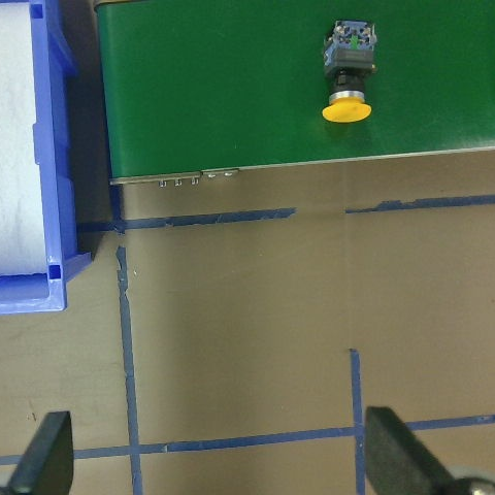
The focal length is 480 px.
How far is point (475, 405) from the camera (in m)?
0.515
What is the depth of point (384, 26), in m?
0.424
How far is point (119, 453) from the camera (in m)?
0.503
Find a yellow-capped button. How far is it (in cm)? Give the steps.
Location: (350, 108)
Endpoints: (323, 109), (370, 109)
Apparent size = 370 - 323 = 47 px
Real size ≈ 4.0 cm
Distance = focal length * real size / apparent size = 480 * 4.0 / 47 = 40.9 cm
